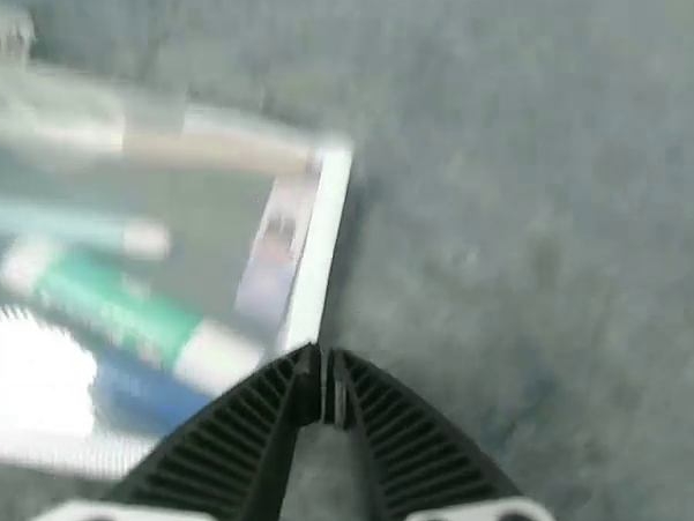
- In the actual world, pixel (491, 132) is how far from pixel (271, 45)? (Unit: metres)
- 0.113 m
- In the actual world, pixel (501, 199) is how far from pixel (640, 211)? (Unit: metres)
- 0.074 m
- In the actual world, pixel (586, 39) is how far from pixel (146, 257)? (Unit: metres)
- 0.269 m
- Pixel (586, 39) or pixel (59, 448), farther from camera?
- Pixel (586, 39) is more distant.
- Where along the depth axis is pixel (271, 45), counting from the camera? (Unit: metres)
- Approximately 0.246 m.
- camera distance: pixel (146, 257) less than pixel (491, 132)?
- yes
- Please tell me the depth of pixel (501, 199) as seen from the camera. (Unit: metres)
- Roughly 0.236 m.
